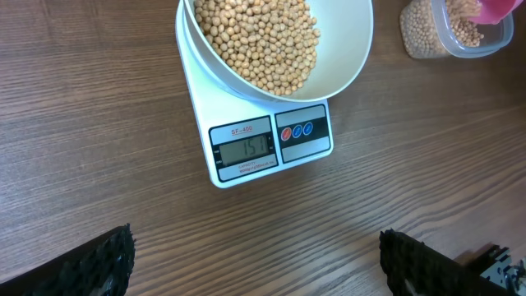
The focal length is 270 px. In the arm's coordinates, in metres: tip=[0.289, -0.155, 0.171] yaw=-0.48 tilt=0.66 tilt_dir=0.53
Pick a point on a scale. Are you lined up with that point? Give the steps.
Scale: pixel (264, 136)
Spot straight below the gripper: (192, 197)
Offset right in the image: about 0.068 m
Offset up in the image: about 0.061 m
Image right, in the arm's axes = (cos(yaw), sin(yaw)) = (cos(-0.48), sin(-0.48)) = (0.887, -0.462)
Image up, in the arm's axes = (-sin(yaw), cos(yaw)) = (0.462, 0.887)
Move = offset right * image right + offset up * image up = 0.068 * (0.887, -0.462) + 0.061 * (0.462, 0.887) = (0.088, 0.023) m
Target = tip + move = (0.289, -0.155) + (0.088, 0.023) = (0.377, -0.132) m
Length of the move = sqrt(0.088^2 + 0.023^2) = 0.091 m
Lined up (within 0.02 m)? 0.091 >= 0.02, so no
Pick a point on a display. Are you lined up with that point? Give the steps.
Display: pixel (249, 148)
Spot straight below the gripper: (192, 197)
Offset right in the image: about 0.052 m
Offset up in the image: about 0.049 m
Image right, in the arm's axes = (cos(yaw), sin(yaw)) = (cos(-0.48), sin(-0.48)) = (0.887, -0.462)
Image up, in the arm's axes = (-sin(yaw), cos(yaw)) = (0.462, 0.887)
Move = offset right * image right + offset up * image up = 0.052 * (0.887, -0.462) + 0.049 * (0.462, 0.887) = (0.069, 0.019) m
Target = tip + move = (0.289, -0.155) + (0.069, 0.019) = (0.358, -0.136) m
Length of the move = sqrt(0.069^2 + 0.019^2) = 0.072 m
Lined up (within 0.02 m)? 0.072 >= 0.02, so no
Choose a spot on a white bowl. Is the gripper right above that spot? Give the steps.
White bowl: pixel (343, 16)
Spot straight below the gripper: (192, 197)
Offset right in the image: about 0.126 m
Offset up in the image: about 0.177 m
Image right, in the arm's axes = (cos(yaw), sin(yaw)) = (cos(-0.48), sin(-0.48)) = (0.887, -0.462)
Image up, in the arm's axes = (-sin(yaw), cos(yaw)) = (0.462, 0.887)
Move = offset right * image right + offset up * image up = 0.126 * (0.887, -0.462) + 0.177 * (0.462, 0.887) = (0.194, 0.099) m
Target = tip + move = (0.289, -0.155) + (0.194, 0.099) = (0.483, -0.056) m
Length of the move = sqrt(0.194^2 + 0.099^2) = 0.218 m
Lined up (within 0.02 m)? 0.218 >= 0.02, so no
